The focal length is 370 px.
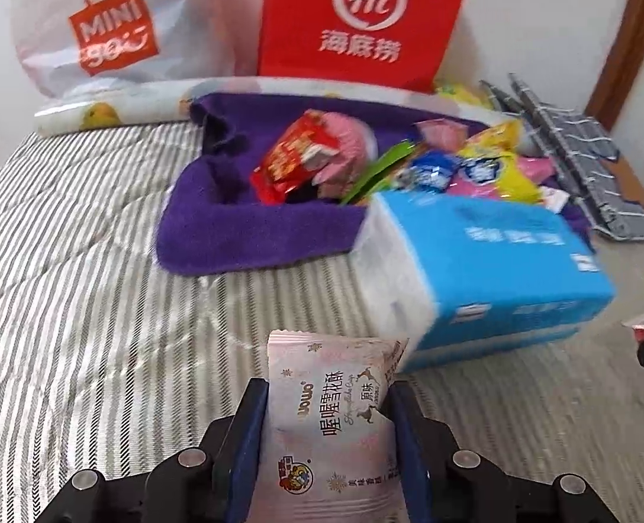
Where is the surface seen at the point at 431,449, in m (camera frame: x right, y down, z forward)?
(0.026, 0.045, 0.077)

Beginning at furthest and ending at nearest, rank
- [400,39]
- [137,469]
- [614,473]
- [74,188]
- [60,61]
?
1. [400,39]
2. [60,61]
3. [74,188]
4. [614,473]
5. [137,469]

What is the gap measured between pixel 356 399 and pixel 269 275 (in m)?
0.121

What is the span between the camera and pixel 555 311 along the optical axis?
174mm

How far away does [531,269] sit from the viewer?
17.1 centimetres

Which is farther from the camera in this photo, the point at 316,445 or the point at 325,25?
the point at 325,25

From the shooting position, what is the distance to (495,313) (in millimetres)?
155

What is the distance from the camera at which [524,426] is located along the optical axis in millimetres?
166

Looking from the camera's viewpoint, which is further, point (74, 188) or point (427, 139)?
point (427, 139)

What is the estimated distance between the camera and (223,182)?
243 mm

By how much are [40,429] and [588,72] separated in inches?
37.09

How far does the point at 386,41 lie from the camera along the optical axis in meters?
0.386

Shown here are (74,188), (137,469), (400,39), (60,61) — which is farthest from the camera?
(400,39)

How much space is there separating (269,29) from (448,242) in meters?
0.345

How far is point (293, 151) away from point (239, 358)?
145 millimetres

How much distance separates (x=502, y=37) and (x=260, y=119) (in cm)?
47.0

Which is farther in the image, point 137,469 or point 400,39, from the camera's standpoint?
point 400,39

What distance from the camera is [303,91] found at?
0.360 meters

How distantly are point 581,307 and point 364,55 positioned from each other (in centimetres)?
37.1

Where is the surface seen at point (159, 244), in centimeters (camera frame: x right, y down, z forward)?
(-9.4, -1.2, 19.8)

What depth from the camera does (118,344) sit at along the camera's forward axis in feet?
0.547

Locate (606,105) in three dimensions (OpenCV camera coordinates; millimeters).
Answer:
(601, -357, 554)

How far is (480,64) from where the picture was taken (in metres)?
0.529
